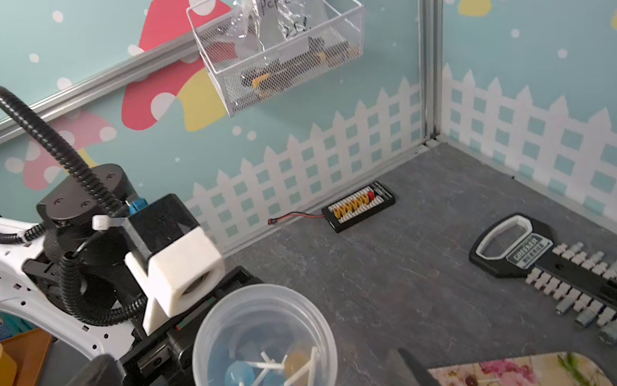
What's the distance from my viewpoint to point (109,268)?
21.7 centimeters.
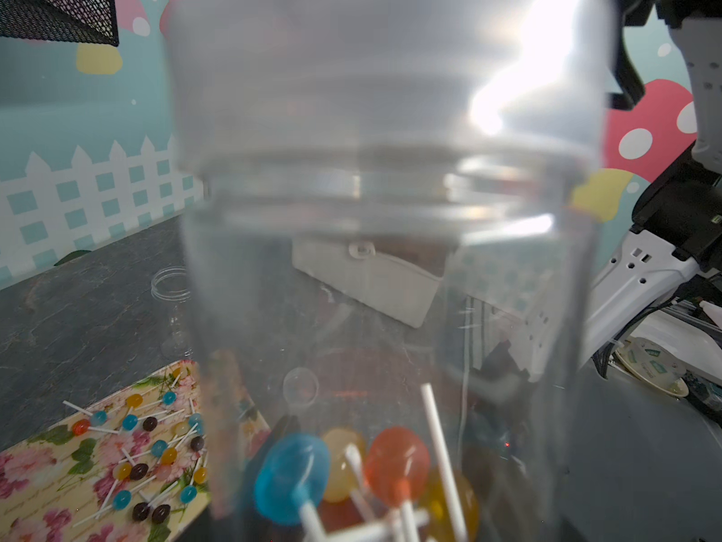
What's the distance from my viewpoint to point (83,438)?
35.3 centimeters.
